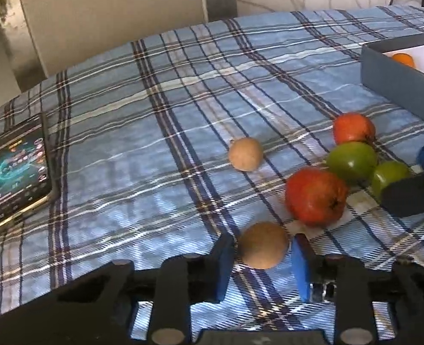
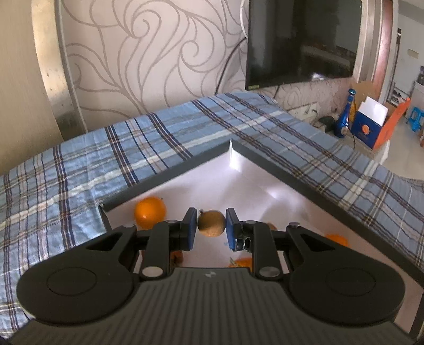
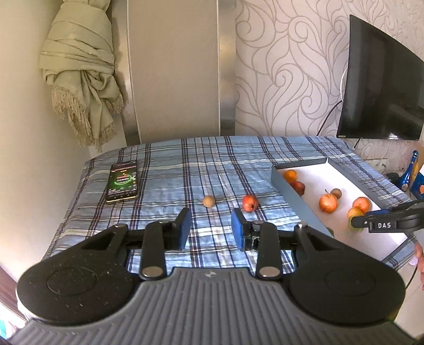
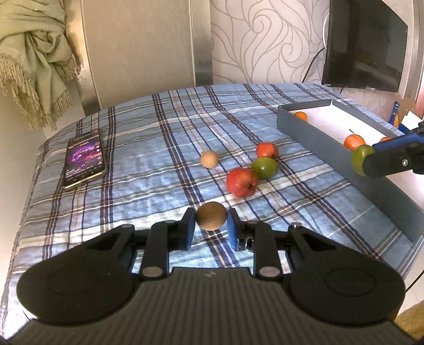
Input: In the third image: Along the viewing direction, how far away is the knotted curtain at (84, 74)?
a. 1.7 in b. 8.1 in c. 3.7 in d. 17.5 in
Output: d
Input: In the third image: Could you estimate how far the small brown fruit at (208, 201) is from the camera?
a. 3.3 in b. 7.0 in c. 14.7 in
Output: c
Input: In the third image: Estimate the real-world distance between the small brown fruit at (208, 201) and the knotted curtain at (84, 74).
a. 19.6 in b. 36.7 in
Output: a
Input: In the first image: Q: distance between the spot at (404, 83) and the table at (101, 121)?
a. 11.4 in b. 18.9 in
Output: a
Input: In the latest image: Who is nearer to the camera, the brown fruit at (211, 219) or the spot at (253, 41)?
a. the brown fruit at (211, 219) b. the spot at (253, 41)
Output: a
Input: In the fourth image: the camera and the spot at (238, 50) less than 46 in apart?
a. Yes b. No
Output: a
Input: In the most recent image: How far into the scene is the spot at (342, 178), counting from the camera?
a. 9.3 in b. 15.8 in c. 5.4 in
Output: a
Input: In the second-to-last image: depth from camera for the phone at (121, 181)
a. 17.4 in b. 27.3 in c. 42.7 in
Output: a
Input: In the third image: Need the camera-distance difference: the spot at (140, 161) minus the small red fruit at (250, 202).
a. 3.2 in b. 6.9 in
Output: b
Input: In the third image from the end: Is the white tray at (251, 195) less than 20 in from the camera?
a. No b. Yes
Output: b
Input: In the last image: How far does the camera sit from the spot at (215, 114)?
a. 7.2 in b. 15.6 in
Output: b
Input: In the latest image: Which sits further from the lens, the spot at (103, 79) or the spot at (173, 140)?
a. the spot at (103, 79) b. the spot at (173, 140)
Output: a
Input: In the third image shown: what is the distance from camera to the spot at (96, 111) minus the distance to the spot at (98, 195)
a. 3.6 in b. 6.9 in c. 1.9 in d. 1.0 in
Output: a
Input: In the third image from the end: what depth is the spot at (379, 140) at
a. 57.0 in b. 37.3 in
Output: b
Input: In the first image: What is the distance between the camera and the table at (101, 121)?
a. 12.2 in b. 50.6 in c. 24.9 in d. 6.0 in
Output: a
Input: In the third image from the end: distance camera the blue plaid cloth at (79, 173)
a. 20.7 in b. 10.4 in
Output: b
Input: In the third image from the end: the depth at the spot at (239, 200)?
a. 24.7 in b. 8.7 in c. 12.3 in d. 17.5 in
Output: b
